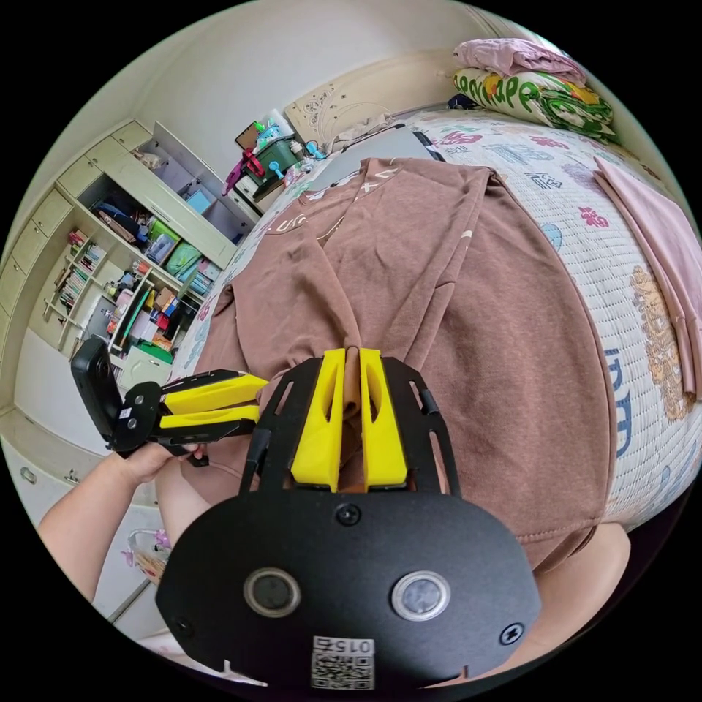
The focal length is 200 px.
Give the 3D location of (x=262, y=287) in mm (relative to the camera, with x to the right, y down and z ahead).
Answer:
(-182, -151, 414)

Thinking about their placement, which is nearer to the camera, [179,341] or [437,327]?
[437,327]

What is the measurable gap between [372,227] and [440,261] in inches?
6.65

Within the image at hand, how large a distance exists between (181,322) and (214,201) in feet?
6.747

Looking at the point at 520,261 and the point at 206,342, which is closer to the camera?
the point at 520,261

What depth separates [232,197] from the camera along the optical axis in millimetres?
1919

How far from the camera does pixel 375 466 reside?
0.061 meters

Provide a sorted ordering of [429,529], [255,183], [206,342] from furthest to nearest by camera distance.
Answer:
[255,183], [206,342], [429,529]

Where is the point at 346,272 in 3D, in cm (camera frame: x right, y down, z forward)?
(0.1, -12.1, 28.0)

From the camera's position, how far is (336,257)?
0.995 feet

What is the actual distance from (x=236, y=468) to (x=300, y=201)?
81.0 cm

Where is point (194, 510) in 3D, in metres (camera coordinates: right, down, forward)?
(-0.308, 0.313, 0.277)

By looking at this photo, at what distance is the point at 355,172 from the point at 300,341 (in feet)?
2.225

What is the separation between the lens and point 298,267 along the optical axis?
341 millimetres

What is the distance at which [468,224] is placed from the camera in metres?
0.192

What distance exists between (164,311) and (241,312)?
2.848 metres

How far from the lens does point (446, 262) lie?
0.601ft

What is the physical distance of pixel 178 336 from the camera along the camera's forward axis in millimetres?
2581

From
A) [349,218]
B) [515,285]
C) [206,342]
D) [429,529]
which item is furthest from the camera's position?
[206,342]

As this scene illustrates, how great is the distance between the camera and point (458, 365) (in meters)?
0.160

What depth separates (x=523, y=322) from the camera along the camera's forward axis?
14.6 cm

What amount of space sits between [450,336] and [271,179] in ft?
9.217

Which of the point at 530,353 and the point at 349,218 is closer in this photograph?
the point at 530,353
